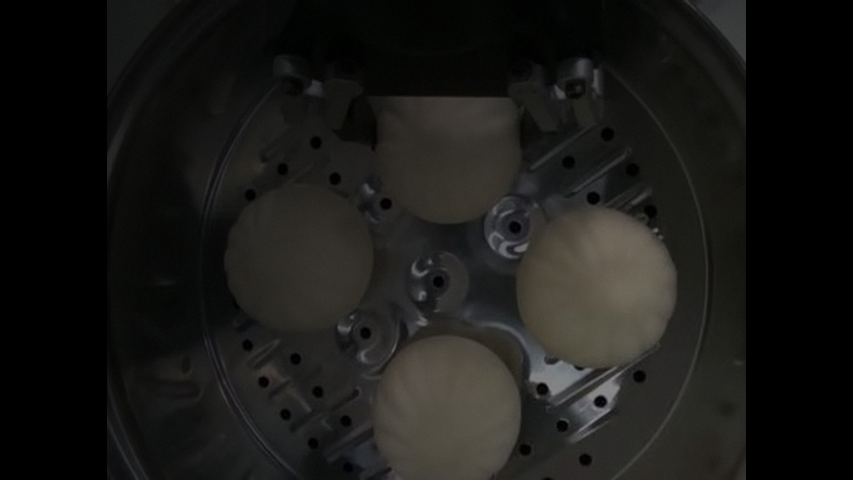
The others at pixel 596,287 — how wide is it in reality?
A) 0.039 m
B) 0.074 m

B

